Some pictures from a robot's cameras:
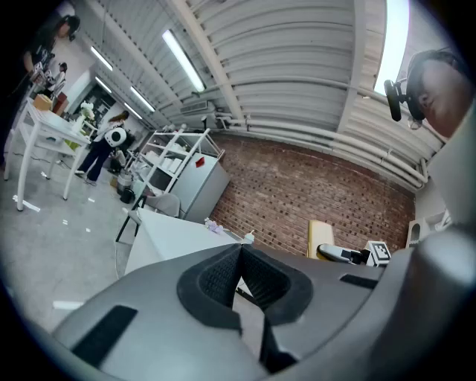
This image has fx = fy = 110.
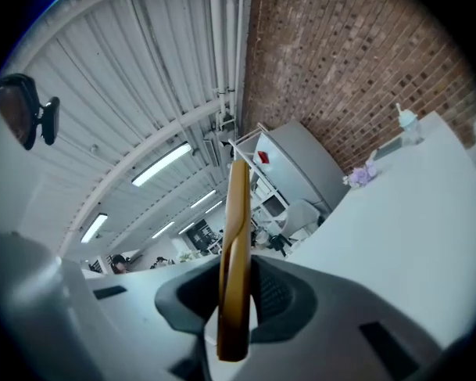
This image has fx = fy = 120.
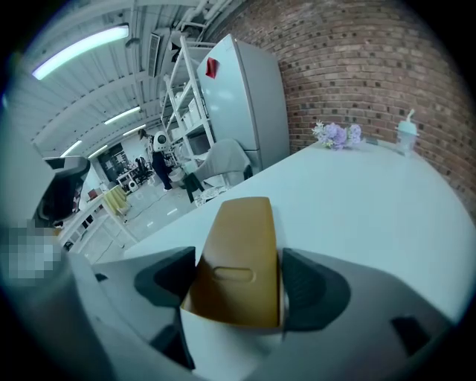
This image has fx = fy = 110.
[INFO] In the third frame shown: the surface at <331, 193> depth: 0.2 m.
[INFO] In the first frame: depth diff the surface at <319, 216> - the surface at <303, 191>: -0.2 m.
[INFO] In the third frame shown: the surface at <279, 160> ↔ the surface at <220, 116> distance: 0.7 m.
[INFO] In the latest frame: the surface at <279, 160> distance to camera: 1.0 m.
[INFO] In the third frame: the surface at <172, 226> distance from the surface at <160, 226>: 1.7 m.
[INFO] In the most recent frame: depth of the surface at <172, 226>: 0.2 m.
